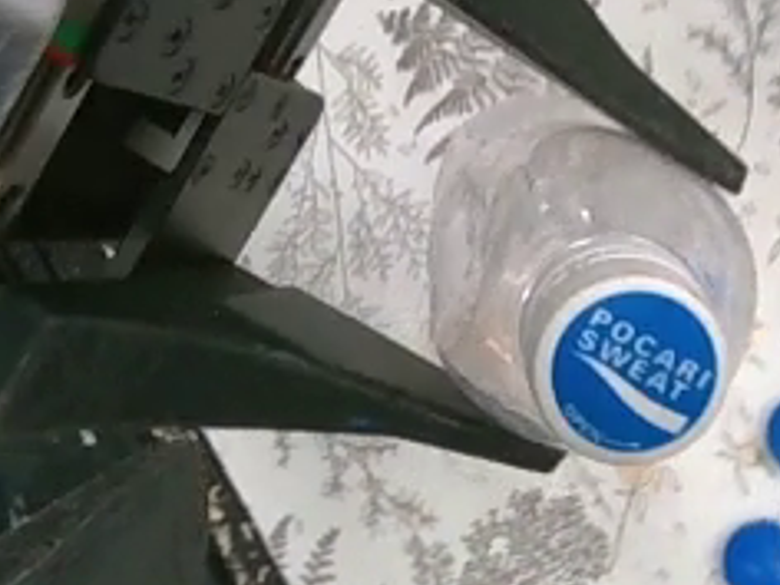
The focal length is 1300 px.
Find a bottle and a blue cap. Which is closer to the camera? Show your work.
Bottle: at (593, 275), depth ≈ 19.2 cm
Blue cap: at (761, 563), depth ≈ 46.0 cm
Depths: 19.2 < 46.0
Closer: bottle
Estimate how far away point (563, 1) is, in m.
0.214
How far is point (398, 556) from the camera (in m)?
0.498
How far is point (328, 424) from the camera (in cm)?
22.6
